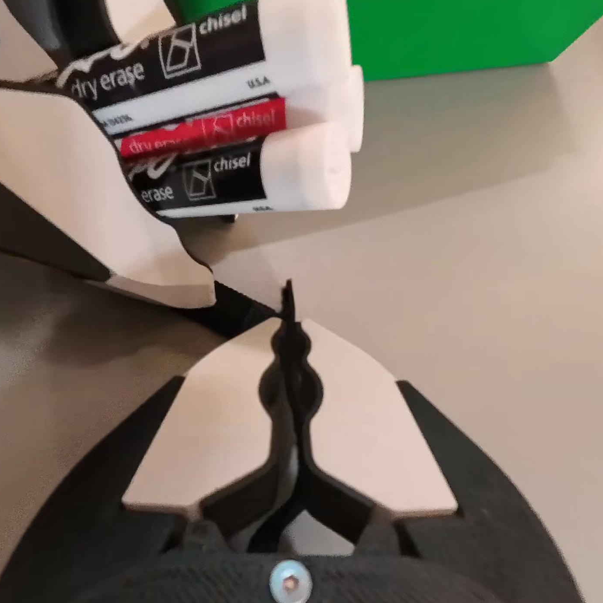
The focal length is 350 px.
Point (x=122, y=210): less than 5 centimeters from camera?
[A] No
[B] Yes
A
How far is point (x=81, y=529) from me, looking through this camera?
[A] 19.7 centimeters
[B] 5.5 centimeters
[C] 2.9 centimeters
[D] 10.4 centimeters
B
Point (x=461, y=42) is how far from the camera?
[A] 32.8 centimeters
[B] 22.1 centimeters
B
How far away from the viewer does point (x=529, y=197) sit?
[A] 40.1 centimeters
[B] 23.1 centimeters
B
